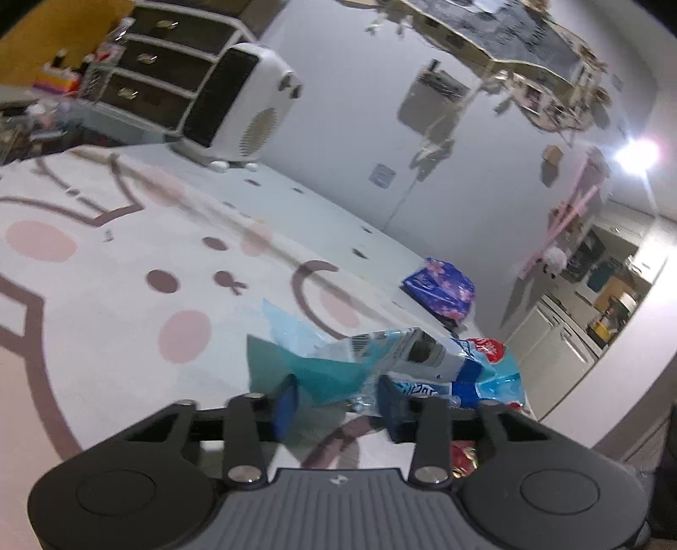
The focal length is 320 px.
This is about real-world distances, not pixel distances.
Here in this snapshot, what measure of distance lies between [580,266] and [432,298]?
2883 mm

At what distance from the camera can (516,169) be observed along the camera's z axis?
2.403ft

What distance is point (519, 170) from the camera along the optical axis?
73.3cm

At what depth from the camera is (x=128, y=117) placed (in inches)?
18.38

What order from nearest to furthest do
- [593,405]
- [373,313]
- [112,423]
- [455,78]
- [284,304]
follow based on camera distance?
[112,423] < [284,304] < [373,313] < [455,78] < [593,405]

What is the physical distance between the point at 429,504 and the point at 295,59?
91.1cm

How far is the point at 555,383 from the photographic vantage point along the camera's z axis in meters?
1.71

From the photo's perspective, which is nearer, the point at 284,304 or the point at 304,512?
the point at 304,512

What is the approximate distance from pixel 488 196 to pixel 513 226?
0.13 meters

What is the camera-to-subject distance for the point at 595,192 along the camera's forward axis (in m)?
0.71

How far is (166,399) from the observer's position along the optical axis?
0.426ft

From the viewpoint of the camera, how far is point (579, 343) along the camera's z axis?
1.64 m

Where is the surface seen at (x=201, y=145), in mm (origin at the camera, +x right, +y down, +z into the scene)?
(-226, -271, 438)

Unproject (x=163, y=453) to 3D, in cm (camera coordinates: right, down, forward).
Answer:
(-4.2, 3.5, 6.2)

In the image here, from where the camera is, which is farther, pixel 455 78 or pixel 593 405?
pixel 593 405

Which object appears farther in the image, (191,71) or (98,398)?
(191,71)

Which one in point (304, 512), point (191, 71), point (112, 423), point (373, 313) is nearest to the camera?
point (304, 512)

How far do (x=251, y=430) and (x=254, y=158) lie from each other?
0.65 meters

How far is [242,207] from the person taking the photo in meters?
0.41

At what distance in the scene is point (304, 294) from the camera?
0.935 feet

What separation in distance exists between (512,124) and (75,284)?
0.97m

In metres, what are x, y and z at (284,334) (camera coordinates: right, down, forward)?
(-0.025, 0.012, 0.145)

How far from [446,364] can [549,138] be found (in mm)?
913
